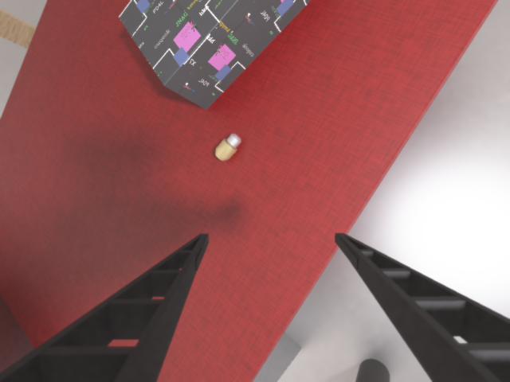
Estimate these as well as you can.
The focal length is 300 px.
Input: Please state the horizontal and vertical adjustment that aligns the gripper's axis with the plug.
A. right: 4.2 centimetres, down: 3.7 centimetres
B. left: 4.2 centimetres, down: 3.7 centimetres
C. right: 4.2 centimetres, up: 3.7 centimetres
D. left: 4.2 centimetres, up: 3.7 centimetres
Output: D. left: 4.2 centimetres, up: 3.7 centimetres
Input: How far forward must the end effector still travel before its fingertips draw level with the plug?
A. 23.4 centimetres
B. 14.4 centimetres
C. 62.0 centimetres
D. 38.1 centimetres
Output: A. 23.4 centimetres
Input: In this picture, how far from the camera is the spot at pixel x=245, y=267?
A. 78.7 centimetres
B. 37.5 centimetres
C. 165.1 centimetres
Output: B. 37.5 centimetres
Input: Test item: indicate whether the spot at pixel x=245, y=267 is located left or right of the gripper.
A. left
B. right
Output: A. left
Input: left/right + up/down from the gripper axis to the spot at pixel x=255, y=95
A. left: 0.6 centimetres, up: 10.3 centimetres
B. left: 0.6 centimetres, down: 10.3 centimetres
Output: A. left: 0.6 centimetres, up: 10.3 centimetres
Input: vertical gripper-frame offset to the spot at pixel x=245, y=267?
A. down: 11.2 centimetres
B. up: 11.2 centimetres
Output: A. down: 11.2 centimetres
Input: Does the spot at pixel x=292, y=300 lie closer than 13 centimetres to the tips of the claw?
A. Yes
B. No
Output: B. No
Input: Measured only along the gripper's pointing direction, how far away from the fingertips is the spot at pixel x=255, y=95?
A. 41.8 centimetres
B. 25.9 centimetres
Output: B. 25.9 centimetres
